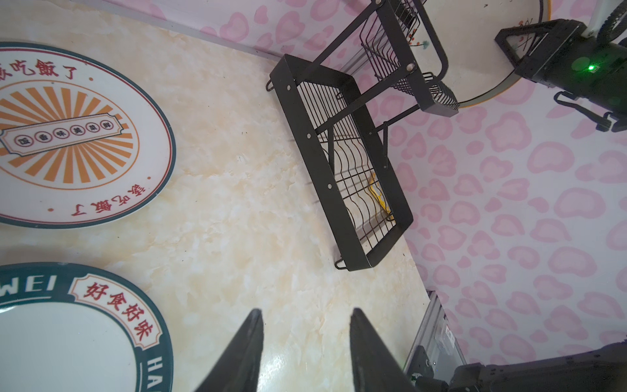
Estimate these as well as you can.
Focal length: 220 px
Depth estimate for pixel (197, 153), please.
31.4 centimeters

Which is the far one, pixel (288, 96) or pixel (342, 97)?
pixel (342, 97)

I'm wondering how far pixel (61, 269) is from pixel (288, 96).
37.2 centimeters

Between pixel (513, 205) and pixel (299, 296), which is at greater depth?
pixel (513, 205)

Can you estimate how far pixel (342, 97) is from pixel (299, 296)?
51.7 centimeters

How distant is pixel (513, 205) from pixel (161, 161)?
75.9 centimeters

